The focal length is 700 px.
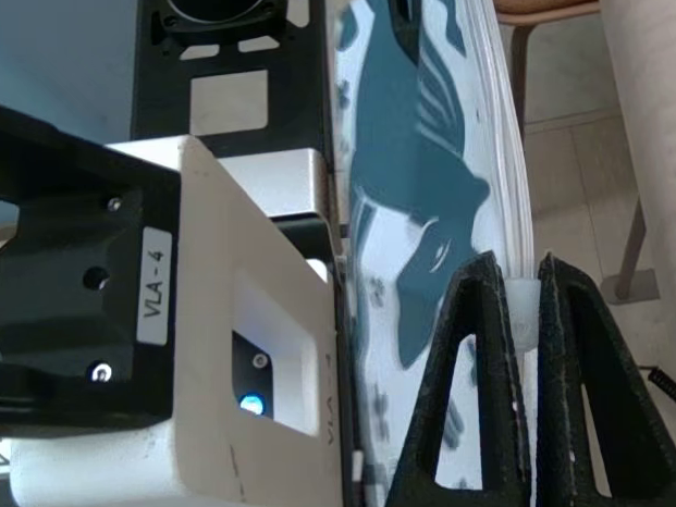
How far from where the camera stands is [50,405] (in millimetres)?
221

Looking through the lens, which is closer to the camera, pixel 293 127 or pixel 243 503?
pixel 243 503

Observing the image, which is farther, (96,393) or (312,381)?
(312,381)

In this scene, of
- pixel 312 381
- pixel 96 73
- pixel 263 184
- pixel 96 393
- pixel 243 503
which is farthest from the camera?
pixel 96 73

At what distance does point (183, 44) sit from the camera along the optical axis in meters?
0.628

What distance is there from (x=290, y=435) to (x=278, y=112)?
29.1 cm

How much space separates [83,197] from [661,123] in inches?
9.68

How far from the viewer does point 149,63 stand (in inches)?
24.68

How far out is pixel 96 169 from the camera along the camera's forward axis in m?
0.257

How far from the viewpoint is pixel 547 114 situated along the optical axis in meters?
1.239

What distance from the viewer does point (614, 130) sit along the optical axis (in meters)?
1.183

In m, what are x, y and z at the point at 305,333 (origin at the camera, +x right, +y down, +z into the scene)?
(-0.019, 0.050, 0.444)

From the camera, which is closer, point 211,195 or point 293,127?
point 211,195

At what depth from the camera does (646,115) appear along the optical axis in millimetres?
324

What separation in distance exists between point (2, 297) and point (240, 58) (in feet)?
1.331

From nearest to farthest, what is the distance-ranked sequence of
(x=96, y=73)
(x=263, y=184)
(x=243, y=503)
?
(x=243, y=503)
(x=263, y=184)
(x=96, y=73)

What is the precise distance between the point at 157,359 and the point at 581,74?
3.857 ft

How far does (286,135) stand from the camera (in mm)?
568

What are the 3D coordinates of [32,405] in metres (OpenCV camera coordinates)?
(-0.087, 0.044, 0.217)

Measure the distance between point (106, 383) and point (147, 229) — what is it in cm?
5.6

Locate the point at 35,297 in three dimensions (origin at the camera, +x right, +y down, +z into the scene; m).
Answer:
(-0.097, 0.015, 0.250)

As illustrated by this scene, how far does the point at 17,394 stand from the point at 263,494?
14.1 centimetres

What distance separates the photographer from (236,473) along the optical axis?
0.968 feet
